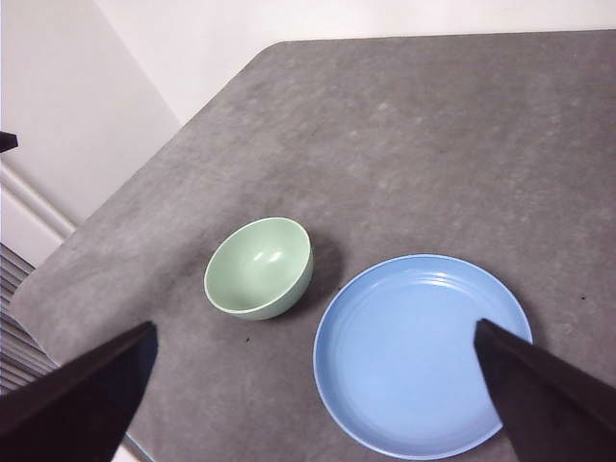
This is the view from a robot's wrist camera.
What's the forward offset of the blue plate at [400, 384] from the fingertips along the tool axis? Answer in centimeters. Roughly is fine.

Approx. 22 cm.

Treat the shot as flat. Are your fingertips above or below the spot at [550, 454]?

Above.

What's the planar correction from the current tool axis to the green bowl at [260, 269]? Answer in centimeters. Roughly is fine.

Left 7 cm and down 18 cm.

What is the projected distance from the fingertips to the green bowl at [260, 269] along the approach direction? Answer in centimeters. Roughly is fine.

Approx. 39 cm.

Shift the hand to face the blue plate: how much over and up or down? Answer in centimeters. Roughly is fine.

Right 8 cm and down 21 cm.

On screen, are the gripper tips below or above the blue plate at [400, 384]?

Above.

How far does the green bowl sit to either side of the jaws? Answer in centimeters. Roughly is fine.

Left 7 cm.

